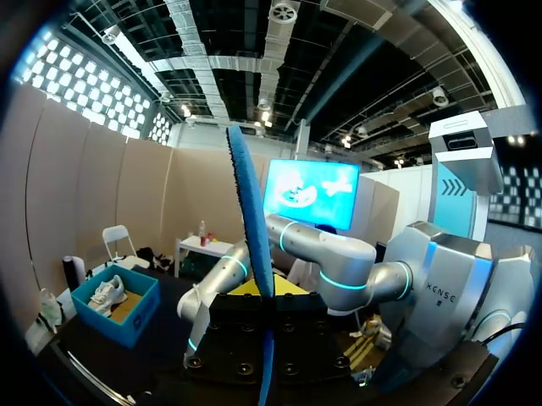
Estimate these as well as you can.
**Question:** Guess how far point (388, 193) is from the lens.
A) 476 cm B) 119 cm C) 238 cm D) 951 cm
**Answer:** C)

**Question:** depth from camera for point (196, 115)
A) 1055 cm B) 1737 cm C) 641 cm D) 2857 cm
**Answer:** C)

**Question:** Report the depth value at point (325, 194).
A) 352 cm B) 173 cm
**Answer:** B)

